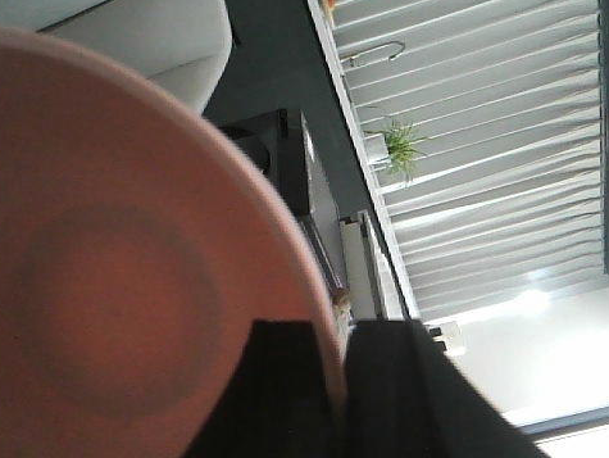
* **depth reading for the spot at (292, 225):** 0.126 m
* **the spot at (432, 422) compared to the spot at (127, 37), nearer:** the spot at (432, 422)
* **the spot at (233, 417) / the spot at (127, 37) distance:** 1.017 m
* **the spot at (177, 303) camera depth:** 0.168 m
